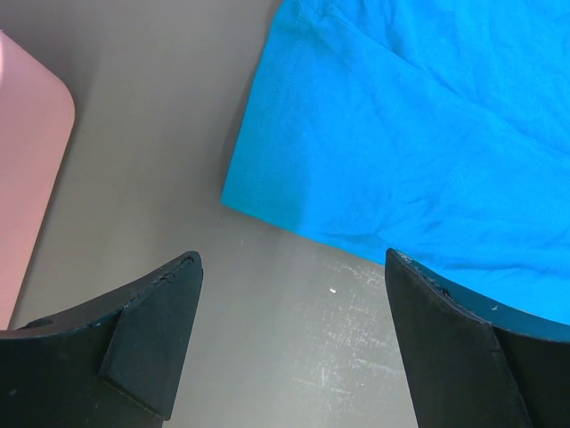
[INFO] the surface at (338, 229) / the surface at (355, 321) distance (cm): 6.5
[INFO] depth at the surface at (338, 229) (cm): 21.9
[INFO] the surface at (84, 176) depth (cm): 20.4
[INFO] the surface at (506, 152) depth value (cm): 23.4
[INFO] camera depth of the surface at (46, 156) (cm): 17.9
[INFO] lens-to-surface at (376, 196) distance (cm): 22.1
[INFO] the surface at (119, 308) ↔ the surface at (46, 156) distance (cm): 13.7
